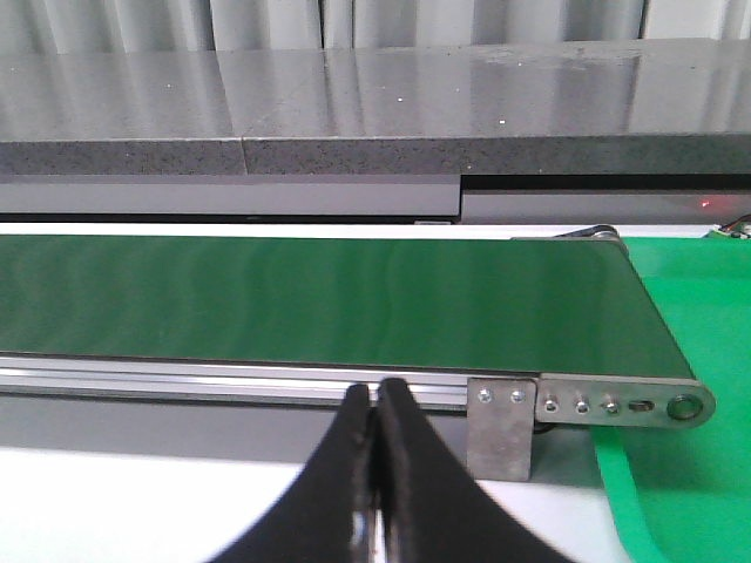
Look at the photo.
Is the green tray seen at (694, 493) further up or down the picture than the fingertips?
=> down
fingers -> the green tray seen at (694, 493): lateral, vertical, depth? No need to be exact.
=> right: 16 centimetres, then down: 14 centimetres, then forward: 14 centimetres
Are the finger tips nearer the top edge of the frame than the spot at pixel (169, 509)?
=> yes
